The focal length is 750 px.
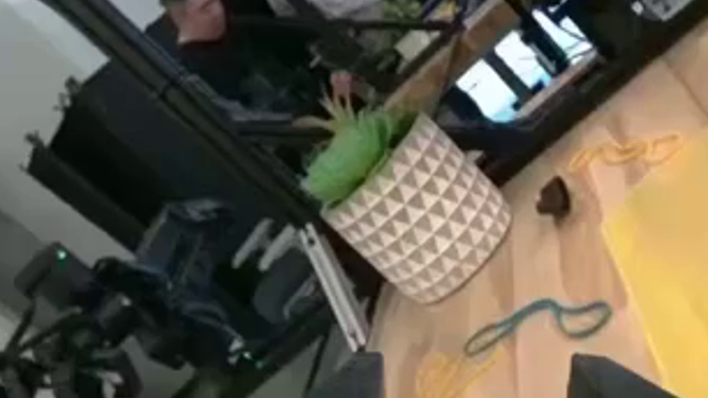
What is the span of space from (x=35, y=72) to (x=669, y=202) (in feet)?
14.668

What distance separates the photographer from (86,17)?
77.0cm

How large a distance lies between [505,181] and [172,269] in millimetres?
417

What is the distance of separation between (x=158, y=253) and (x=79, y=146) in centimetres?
338.8

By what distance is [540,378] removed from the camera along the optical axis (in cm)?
44.8

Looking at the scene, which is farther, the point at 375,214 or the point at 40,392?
the point at 40,392

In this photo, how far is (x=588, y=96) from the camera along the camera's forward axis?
720 mm

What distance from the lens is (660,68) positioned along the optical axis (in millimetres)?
672

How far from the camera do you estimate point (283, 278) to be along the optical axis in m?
0.947

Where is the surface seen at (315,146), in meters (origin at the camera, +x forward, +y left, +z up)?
(0.795, 0.037, 0.053)

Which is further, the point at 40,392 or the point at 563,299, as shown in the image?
the point at 40,392

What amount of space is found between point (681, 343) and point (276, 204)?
0.555 m

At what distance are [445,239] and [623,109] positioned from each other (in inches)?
7.92

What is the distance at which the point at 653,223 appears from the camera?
15.22 inches

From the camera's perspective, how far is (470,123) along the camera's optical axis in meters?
0.771

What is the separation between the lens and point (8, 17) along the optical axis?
427.7 cm

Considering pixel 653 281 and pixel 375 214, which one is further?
pixel 375 214

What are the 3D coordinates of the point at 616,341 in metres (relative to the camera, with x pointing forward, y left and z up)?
(0.414, -0.150, -0.081)

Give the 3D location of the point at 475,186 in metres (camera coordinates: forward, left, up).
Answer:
(0.660, -0.108, 0.011)

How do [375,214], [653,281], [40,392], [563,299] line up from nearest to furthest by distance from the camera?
[653,281]
[563,299]
[375,214]
[40,392]

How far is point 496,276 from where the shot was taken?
24.15 inches

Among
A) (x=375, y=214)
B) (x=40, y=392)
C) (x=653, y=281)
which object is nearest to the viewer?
(x=653, y=281)

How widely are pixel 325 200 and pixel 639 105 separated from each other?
29.0cm
